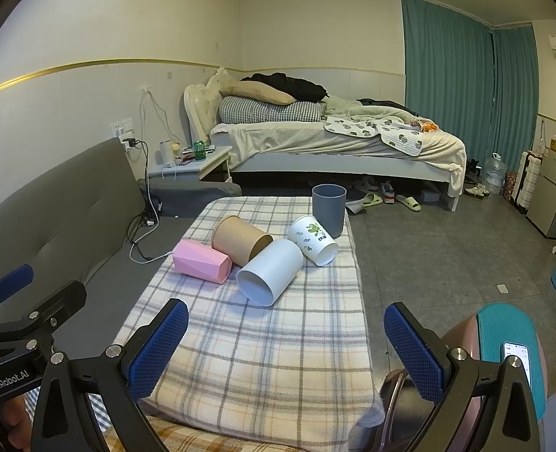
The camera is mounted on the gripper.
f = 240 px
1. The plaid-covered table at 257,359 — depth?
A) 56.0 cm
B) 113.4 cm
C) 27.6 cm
C)
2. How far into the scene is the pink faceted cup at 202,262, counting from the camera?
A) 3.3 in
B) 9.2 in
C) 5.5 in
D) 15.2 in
D)
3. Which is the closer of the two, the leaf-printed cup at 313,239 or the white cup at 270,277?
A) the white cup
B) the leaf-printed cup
A)
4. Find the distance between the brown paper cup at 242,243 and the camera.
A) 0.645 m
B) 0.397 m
B)
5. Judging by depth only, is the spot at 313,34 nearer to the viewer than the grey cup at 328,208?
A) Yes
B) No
B)
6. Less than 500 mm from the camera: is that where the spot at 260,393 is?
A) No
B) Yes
B)
